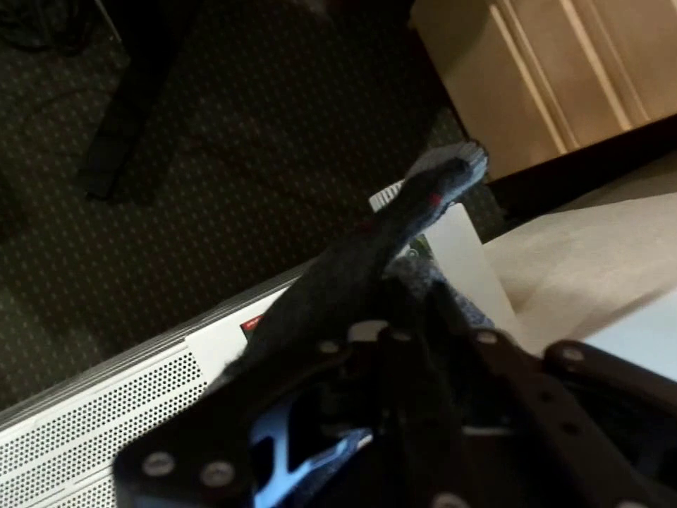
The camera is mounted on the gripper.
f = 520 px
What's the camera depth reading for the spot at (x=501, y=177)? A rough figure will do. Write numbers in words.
one thousand one hundred eighteen millimetres
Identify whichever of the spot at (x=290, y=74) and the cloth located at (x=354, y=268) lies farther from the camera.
the spot at (x=290, y=74)
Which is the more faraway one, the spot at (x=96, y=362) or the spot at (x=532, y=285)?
the spot at (x=96, y=362)
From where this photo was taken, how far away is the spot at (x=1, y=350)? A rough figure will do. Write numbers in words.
one thousand forty millimetres
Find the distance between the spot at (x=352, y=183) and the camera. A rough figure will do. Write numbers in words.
one thousand one hundred twenty-eight millimetres
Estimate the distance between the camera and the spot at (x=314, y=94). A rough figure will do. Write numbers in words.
one thousand one hundred fourteen millimetres
